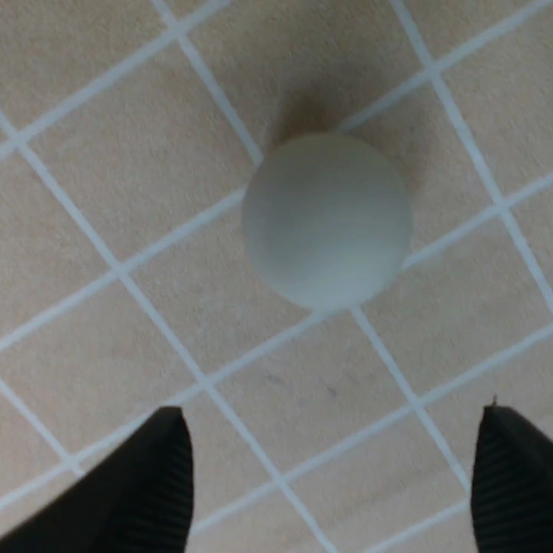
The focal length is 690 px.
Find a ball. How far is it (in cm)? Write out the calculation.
Position in the image: (327, 204)
Edges: (315, 134), (338, 310)
Size in pixels = sqrt((338 - 315)**2 + (310 - 134)**2) = 177 px
Real size ~ 3.9 cm
Distance from the camera = focal length * real size / size in pixels = 690 * 3.9 / 177 = 15.2 cm
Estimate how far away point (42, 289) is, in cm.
18.5
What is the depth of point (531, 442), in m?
0.101
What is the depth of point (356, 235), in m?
0.146
